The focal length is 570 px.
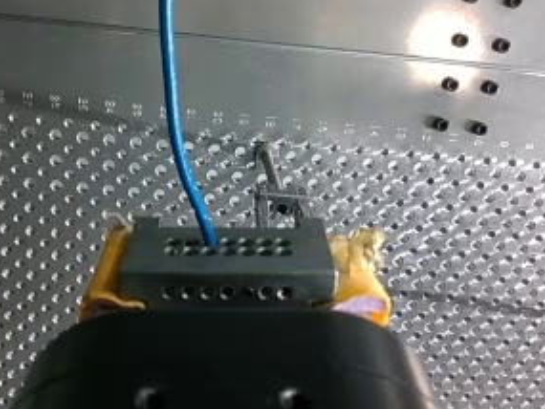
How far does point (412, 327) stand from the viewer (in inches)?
20.86

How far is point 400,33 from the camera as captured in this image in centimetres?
44.2

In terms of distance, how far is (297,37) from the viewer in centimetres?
43.8

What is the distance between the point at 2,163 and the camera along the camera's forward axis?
1.487ft

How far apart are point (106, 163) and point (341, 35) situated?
208mm

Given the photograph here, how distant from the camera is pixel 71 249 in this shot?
1.577 ft

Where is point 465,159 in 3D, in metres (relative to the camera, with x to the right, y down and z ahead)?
(0.154, -0.036, 0.478)

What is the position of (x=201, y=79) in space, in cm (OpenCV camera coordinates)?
(-5.4, -9.6, 44.3)

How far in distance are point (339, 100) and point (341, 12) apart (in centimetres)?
6.4

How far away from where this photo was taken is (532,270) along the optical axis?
51.5cm

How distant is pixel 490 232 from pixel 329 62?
0.201 metres

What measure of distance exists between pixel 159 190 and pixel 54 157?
3.46 inches

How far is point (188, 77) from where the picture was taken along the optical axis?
0.442m

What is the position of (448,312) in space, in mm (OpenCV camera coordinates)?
(156, 97, 525)

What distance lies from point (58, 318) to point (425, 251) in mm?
330

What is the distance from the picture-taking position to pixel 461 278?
51.4 cm

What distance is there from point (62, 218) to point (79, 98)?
0.102m

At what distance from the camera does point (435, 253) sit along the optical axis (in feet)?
1.661
